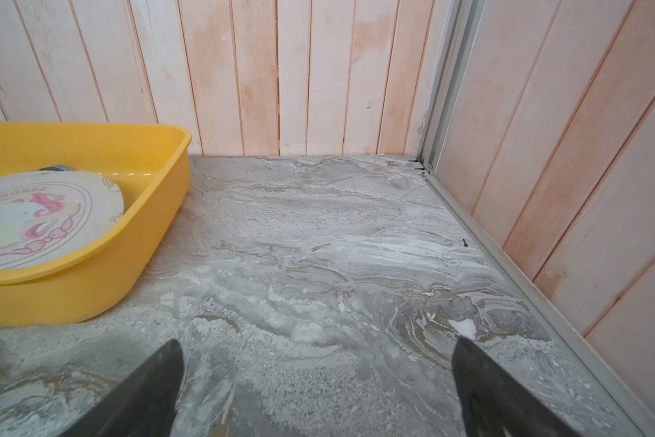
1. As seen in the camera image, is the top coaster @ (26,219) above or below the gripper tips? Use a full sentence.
In the camera image, the top coaster @ (26,219) is above the gripper tips.
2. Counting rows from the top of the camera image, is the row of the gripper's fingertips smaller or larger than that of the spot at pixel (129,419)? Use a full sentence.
The row number is smaller for the gripper's fingertips.
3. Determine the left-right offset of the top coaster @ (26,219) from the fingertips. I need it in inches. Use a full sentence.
Lining my fingers up with the top coaster @ (26,219) takes a sideways move of 11.9 inches to the left.
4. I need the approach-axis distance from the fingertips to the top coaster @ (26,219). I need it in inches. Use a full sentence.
In the pointing direction, the distance still to close between the jaws and the top coaster @ (26,219) is 6.9 inches.
